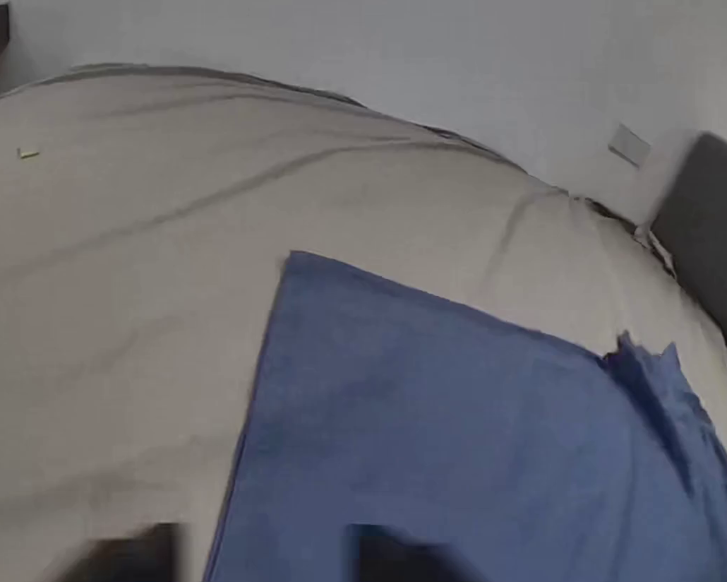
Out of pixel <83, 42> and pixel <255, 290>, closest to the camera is pixel <255, 290>.
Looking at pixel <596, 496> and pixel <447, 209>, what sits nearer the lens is pixel <596, 496>.
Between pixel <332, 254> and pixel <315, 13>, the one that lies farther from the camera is pixel <315, 13>.
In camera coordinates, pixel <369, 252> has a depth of 43.2 centimetres.
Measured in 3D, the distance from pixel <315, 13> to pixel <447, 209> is 73.9 centimetres.
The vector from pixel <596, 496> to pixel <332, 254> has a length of 33.6 centimetres.
